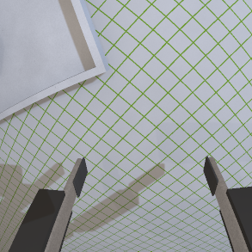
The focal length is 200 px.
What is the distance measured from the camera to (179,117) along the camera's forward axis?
12.8 cm

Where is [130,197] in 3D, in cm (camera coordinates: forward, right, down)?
(16.5, 0.3, 6.3)

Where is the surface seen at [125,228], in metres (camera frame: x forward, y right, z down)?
(0.187, -0.003, 0.107)

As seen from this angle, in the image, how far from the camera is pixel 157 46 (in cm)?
11.1

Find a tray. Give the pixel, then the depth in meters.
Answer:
[23,53], 0.118 meters

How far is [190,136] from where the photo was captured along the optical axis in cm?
13.3

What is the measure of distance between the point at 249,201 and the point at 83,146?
0.117 meters

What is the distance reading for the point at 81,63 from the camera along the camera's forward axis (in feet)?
0.385

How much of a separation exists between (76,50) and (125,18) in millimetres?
36

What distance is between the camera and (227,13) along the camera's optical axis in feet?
0.312

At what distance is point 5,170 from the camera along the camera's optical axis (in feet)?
0.566

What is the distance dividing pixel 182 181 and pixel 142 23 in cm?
12.1

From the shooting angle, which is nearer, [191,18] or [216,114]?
[191,18]

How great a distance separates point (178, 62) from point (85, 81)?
0.199ft

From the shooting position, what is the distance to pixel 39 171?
16.5 centimetres

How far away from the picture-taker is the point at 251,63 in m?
0.105
